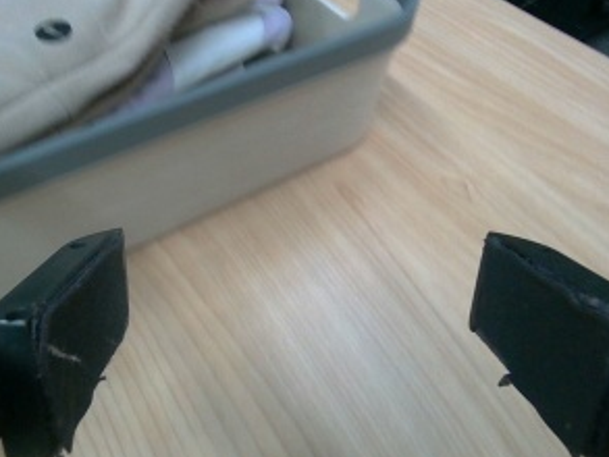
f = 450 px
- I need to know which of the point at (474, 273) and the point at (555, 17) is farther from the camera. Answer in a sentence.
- The point at (555, 17) sits farther back.
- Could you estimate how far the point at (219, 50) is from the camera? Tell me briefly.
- Close to 9.6 inches.
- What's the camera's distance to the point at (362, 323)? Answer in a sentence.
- I'd say 8.5 inches.
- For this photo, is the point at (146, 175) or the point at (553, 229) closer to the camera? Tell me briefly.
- Going with the point at (146, 175).
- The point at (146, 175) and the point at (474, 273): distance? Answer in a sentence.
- It comes to 6.6 inches.
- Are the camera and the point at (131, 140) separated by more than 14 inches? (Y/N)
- N
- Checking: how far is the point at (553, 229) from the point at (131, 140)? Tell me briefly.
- Best guess: 8.8 inches.
